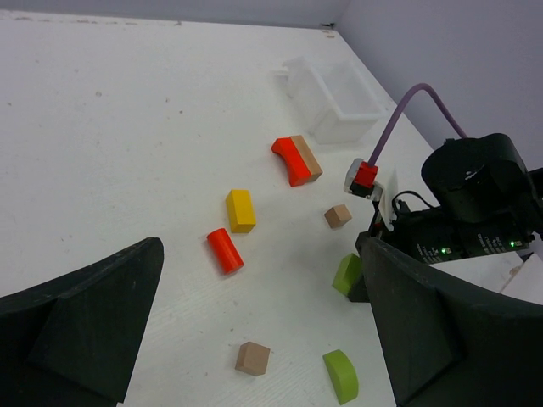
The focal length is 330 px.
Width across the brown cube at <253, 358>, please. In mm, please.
about 33 mm
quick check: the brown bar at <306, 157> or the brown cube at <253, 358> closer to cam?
the brown cube
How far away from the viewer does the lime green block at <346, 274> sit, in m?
about 0.439 m
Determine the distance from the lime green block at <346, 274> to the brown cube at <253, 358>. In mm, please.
about 171 mm
